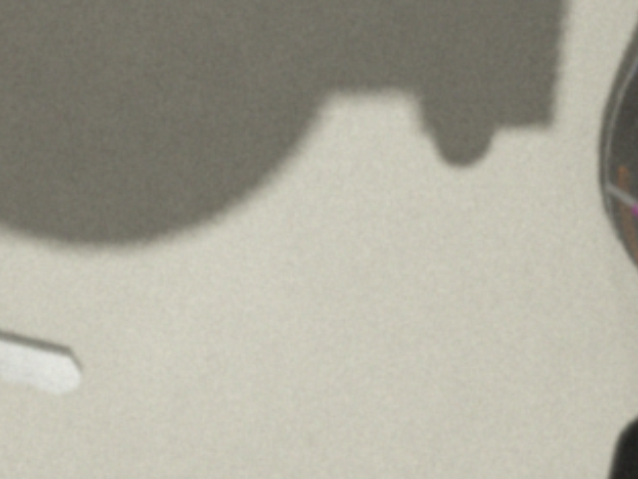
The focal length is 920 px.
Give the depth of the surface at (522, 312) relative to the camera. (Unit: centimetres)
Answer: 18.4 cm
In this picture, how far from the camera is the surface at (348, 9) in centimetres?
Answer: 15.7 cm
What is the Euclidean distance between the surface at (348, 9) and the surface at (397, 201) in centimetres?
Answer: 3.6 cm
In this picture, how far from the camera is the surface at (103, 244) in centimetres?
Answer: 16.4 cm
